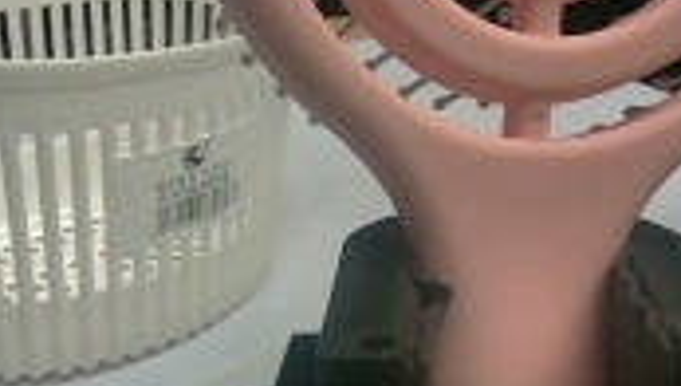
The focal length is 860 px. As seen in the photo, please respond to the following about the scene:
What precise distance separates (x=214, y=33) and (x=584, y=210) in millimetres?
286

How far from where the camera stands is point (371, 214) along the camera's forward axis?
38.2 centimetres

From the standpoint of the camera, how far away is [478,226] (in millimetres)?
78

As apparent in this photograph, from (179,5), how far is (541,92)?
0.941 feet

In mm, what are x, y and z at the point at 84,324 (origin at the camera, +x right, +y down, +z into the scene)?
(-74, 39, 257)

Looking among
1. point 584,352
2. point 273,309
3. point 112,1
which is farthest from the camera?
point 112,1

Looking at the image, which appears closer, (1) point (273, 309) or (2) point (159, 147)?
(2) point (159, 147)

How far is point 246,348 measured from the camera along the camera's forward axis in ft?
0.94

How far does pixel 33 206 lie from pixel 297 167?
0.20m

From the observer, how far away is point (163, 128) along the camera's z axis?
24.0 centimetres

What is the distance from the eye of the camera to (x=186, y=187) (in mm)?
255

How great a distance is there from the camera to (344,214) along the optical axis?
380 millimetres

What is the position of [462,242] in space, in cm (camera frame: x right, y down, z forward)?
(1.1, 0.5, 7.9)

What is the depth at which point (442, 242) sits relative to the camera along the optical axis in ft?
0.26

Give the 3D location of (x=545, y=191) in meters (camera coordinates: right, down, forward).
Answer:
(0.019, 0.000, 0.077)

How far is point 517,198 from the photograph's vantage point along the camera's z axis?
7.8 centimetres

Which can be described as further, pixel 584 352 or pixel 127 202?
pixel 127 202

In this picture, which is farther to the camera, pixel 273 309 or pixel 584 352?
pixel 273 309

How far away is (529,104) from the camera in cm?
7.8

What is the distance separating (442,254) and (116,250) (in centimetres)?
18.4

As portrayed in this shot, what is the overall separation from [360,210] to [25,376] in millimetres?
167

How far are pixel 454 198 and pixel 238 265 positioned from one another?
0.723 ft

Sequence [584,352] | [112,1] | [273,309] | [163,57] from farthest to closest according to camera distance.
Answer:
1. [112,1]
2. [273,309]
3. [163,57]
4. [584,352]
